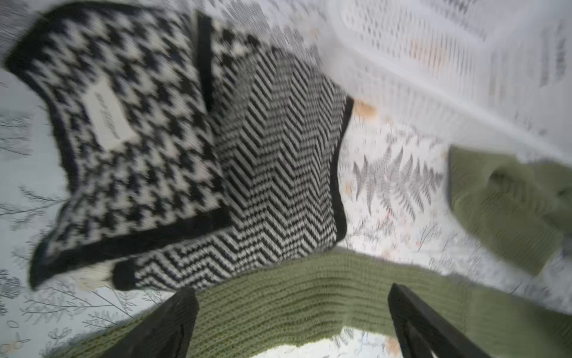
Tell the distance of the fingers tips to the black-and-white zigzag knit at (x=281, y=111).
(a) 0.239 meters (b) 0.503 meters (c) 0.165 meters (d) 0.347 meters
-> c
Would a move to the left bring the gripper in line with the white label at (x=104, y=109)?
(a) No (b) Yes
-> b
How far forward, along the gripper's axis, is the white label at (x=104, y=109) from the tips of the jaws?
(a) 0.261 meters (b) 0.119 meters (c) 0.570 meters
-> b
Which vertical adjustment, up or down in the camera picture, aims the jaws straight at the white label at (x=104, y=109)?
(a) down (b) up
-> b
